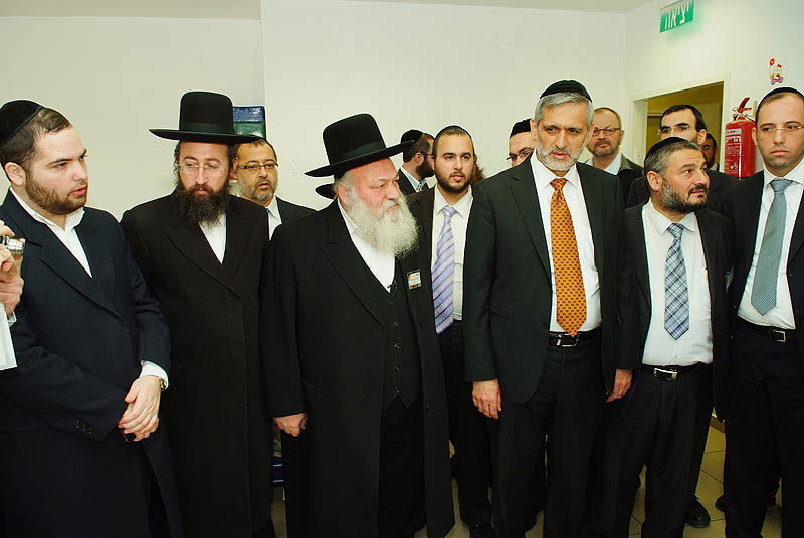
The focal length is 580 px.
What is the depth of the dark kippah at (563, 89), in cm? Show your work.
Endpoints: (540, 96), (592, 99)
Physical span ≈ 15.8 cm
Span in pixels = √((592 − 540)² + (99 − 96)²) = 52 px
Distance = focal length × physical span ÷ span in pixels = 580 × 15.8 ÷ 52 = 176.2 cm
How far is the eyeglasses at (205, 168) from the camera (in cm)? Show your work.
Endpoints: (178, 166), (227, 170)
Physical span ≈ 14.3 cm
Span in pixels = √((227 − 178)² + (170 − 166)²) = 49 px
Distance = focal length × physical span ÷ span in pixels = 580 × 14.3 ÷ 49 = 169.3 cm
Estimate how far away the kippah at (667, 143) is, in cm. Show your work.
Endpoints: (645, 160), (687, 139)
Physical span ≈ 15.8 cm
Span in pixels = √((687 − 645)² + (160 − 139)²) = 47 px
Distance = focal length × physical span ÷ span in pixels = 580 × 15.8 ÷ 47 = 195.0 cm
